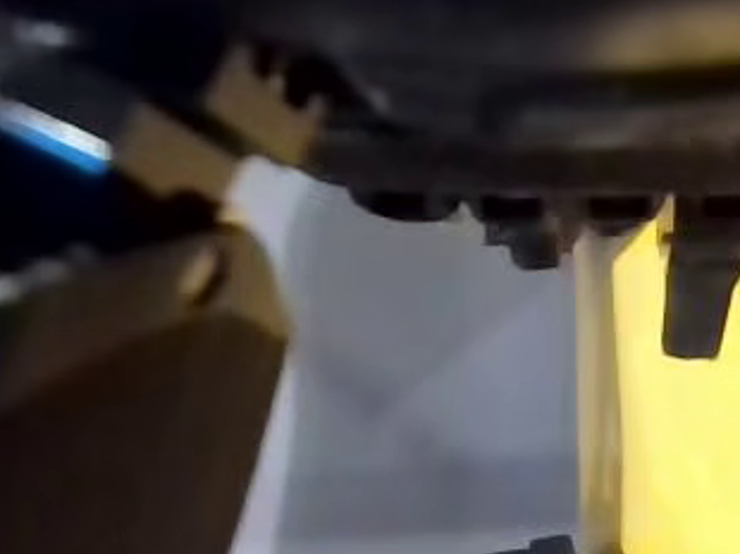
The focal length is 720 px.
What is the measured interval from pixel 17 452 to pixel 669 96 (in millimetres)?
50

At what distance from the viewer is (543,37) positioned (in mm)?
51

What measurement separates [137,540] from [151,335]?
0.056 feet

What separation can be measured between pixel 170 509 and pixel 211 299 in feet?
0.058

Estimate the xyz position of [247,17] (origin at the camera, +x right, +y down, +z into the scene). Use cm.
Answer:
(-0.8, -1.7, 5.4)

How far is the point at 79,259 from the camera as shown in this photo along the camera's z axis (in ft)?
0.165

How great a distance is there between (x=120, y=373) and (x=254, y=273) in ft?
0.050

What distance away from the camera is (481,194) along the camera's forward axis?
0.078m

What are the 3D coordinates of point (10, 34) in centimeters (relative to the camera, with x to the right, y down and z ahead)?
(-2.5, -1.7, 5.9)

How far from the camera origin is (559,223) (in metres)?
0.090

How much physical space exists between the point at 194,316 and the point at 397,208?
1.36 inches

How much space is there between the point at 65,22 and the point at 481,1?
0.097ft

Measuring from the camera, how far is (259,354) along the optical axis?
0.068 m

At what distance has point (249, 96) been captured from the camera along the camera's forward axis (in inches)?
2.36

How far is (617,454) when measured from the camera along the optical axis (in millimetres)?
206

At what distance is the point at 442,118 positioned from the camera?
6.2 cm

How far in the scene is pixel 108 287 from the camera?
52 mm

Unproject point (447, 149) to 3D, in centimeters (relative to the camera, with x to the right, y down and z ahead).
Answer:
(0.7, -1.2, 6.8)
